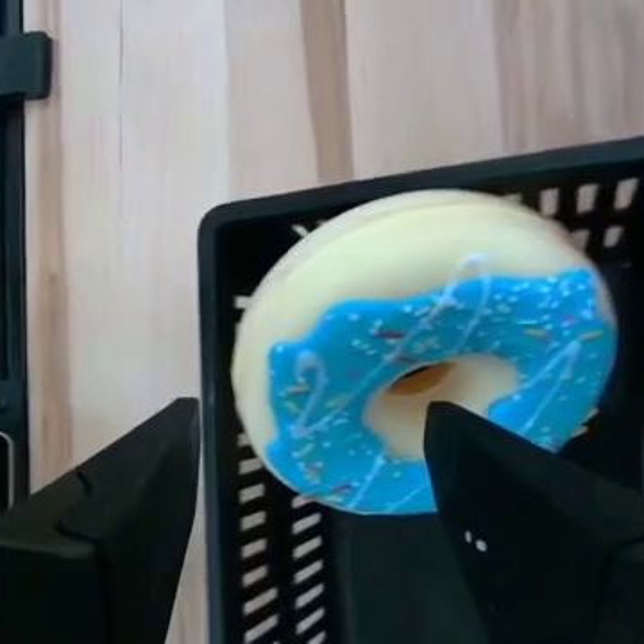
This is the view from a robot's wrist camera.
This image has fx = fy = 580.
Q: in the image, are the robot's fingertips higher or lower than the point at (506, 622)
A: In the image, the robot's fingertips appear higher than the point at (506, 622).
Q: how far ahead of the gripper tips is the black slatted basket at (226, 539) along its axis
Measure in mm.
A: 15mm forward.
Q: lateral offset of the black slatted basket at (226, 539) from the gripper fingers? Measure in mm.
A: That's 19mm left.
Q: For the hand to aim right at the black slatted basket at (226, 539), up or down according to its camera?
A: Move the hand down.
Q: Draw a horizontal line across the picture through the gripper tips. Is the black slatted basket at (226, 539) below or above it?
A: The black slatted basket at (226, 539) appears below the gripper tips in the picture.
